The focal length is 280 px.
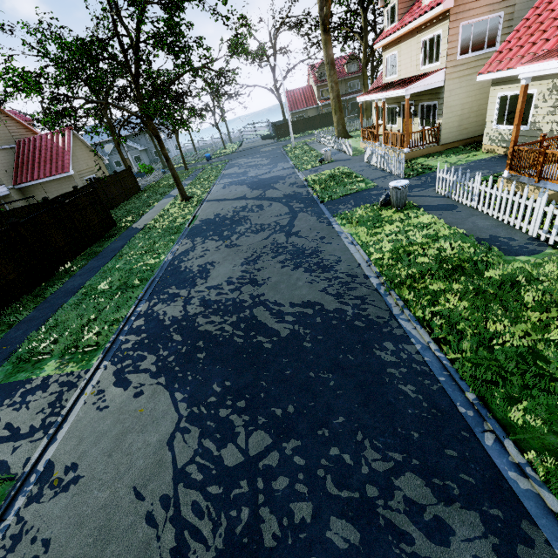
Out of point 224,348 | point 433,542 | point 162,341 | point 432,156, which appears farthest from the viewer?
point 432,156

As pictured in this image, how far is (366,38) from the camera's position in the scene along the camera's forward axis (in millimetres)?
30953

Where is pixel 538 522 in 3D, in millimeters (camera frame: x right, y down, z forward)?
(2662, 2501, 2863)

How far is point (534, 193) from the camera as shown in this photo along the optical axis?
8.32 metres

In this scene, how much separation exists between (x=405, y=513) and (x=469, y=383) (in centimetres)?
209

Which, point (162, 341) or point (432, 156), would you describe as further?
point (432, 156)

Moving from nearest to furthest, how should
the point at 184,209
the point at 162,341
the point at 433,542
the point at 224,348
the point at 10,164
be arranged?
1. the point at 433,542
2. the point at 224,348
3. the point at 162,341
4. the point at 184,209
5. the point at 10,164

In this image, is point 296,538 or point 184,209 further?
point 184,209

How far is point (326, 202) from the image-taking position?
13102mm

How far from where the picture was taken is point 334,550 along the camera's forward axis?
2.99m

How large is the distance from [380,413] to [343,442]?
713 mm

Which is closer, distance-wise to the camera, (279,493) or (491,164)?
(279,493)

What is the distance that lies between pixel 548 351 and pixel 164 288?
9.32 m

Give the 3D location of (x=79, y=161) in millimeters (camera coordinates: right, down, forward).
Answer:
(-18454, -10862, 25844)

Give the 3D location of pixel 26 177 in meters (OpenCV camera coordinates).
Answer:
(-21.85, -8.79, 24.16)

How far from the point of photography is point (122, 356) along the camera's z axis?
261 inches

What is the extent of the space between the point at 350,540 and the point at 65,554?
3519mm

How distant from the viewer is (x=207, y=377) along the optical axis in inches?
215

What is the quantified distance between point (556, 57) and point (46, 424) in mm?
14149

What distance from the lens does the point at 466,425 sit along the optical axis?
3783 mm

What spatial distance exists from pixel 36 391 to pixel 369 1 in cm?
4270

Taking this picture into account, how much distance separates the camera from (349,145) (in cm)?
2064

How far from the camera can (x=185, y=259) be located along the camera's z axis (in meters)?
10.9
